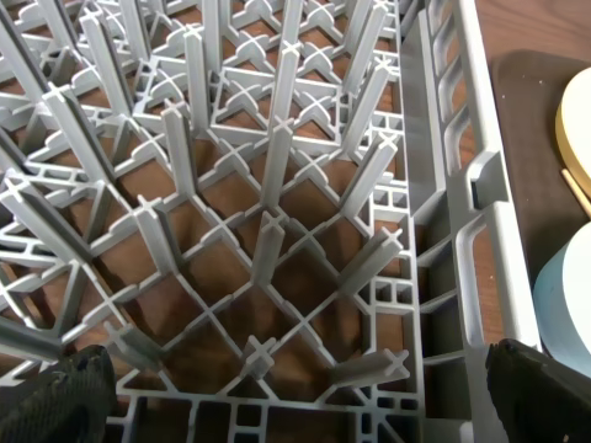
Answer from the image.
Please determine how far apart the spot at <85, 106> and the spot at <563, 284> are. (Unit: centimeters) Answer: Approximately 33.5 cm.
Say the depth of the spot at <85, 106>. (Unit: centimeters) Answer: I'd say 28.1 cm.
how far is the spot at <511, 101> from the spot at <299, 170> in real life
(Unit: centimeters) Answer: Close to 22.1 cm.
